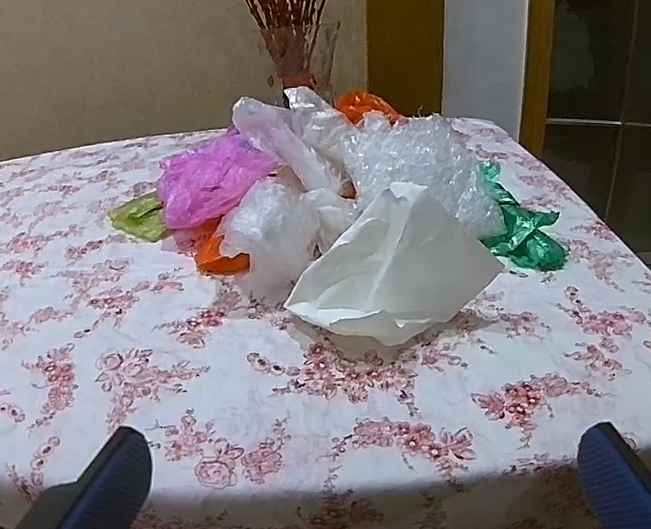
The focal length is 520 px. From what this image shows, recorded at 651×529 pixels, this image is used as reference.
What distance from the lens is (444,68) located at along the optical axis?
3.461ft

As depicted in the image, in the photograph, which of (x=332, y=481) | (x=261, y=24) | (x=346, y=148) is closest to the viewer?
(x=332, y=481)

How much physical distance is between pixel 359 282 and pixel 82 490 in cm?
23.9

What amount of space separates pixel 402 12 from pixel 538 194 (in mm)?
682

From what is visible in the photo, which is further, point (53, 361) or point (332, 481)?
point (53, 361)

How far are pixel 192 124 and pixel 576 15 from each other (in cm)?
111.7

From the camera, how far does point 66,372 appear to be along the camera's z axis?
0.284 metres

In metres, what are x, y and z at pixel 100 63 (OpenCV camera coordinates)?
(-0.503, -0.447, 1.004)

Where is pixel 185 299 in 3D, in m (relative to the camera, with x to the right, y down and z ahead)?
(-0.097, 0.023, 0.346)

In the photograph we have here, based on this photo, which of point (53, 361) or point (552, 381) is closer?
point (552, 381)

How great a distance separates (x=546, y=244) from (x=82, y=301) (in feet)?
1.148

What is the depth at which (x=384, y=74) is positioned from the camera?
3.448ft

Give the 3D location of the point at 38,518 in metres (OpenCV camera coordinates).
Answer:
(-0.051, 0.043, 0.072)

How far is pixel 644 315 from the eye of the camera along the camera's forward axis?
11.85 inches

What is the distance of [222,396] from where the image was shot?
10.41 inches

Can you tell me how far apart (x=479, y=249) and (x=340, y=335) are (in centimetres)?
9.7

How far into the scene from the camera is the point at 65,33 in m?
0.958

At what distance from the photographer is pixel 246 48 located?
40.55 inches

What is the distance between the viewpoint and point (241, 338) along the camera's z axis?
30.7cm

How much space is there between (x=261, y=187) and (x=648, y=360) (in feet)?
0.899

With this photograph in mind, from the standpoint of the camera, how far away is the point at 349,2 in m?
0.973

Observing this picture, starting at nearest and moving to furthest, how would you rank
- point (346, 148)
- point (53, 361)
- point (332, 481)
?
point (332, 481), point (53, 361), point (346, 148)

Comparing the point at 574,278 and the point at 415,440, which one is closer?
the point at 415,440
